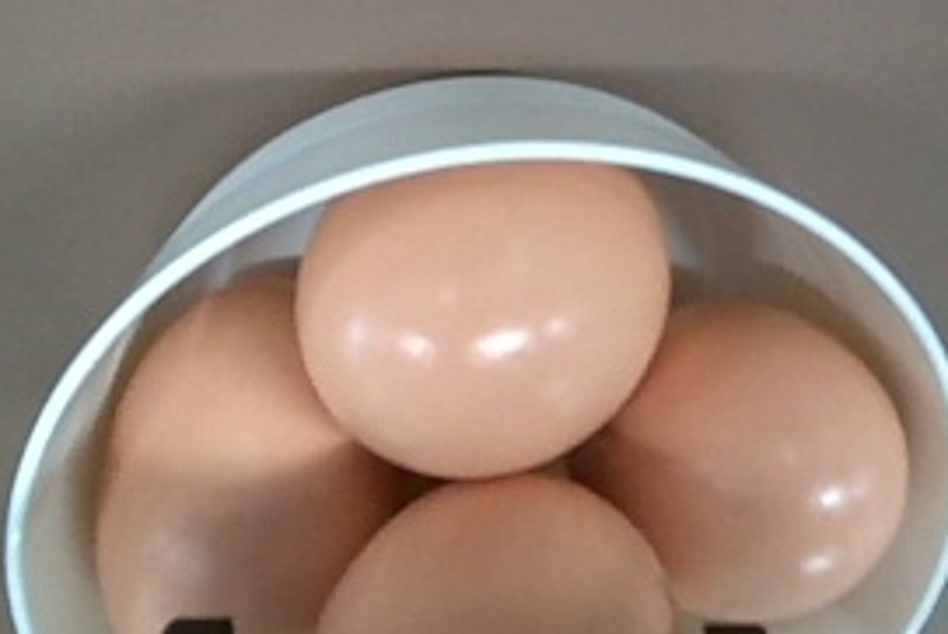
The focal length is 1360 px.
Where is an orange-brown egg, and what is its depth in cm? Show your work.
Position in the image: (480, 306)
Endpoints: (302, 330), (662, 310)
Apparent size = sqrt((662 - 302)**2 + (330 - 310)**2) = 361 px
True size ~ 4.0 cm
Depth = focal length * true size / apparent size = 1360 * 4.0 / 361 = 15.1 cm
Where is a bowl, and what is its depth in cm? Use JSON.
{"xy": [746, 243], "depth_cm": 18.6}
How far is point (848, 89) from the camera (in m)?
0.19
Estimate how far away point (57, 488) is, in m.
0.16
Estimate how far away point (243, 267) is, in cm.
17.3
